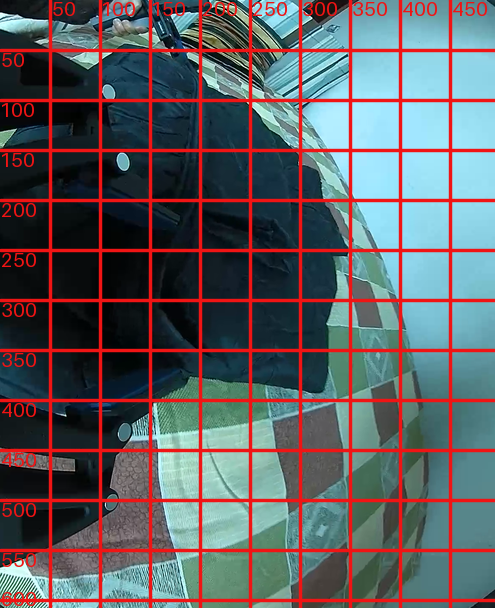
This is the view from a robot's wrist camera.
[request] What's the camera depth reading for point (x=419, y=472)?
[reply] 0.369 metres
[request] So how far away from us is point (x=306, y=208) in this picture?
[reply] 0.375 metres
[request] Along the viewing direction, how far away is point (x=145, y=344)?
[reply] 0.139 metres
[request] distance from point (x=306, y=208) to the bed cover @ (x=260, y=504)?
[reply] 0.386 metres
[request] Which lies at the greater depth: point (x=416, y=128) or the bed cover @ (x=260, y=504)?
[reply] point (x=416, y=128)
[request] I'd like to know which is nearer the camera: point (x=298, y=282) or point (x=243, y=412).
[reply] point (x=243, y=412)
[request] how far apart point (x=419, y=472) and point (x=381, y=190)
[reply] 0.788 metres
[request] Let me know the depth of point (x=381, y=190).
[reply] 0.687 metres
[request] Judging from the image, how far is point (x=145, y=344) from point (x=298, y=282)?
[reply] 0.166 metres
